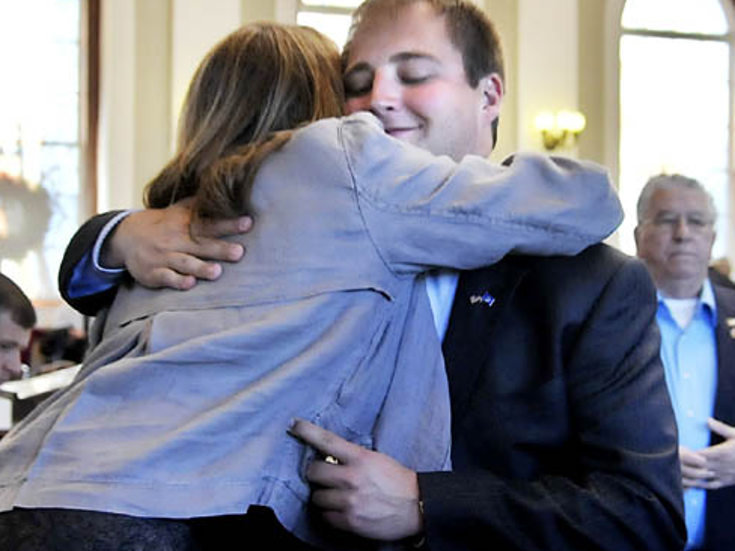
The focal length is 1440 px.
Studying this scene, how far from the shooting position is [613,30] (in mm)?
13514

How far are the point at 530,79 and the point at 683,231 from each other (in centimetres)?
939

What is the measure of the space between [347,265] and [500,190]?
0.19 metres

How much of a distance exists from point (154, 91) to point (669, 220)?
8864mm

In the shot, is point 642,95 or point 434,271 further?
point 642,95

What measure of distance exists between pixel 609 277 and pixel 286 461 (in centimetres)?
44

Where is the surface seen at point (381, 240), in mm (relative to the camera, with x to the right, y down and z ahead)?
(16, -39, 1595)

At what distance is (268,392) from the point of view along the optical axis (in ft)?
5.01

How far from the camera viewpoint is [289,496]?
60.3 inches

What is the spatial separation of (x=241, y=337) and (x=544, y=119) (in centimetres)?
1157

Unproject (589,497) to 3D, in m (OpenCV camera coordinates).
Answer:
(0.24, 0.24, 1.58)

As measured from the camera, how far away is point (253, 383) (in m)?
1.55

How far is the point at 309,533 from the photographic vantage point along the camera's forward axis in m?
1.55

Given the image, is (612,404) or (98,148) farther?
(98,148)

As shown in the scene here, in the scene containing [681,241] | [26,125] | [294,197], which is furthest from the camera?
[26,125]

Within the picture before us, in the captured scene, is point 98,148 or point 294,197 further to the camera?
point 98,148

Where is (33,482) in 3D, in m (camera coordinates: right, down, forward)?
(-0.35, 0.22, 1.52)

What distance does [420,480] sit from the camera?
1559mm

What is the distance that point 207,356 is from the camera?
1539mm

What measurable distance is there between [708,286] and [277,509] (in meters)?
2.37

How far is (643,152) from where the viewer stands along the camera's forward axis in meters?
14.1

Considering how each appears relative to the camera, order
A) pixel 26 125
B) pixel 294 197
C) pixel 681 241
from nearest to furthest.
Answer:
pixel 294 197 < pixel 681 241 < pixel 26 125

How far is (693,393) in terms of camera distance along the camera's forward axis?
138 inches
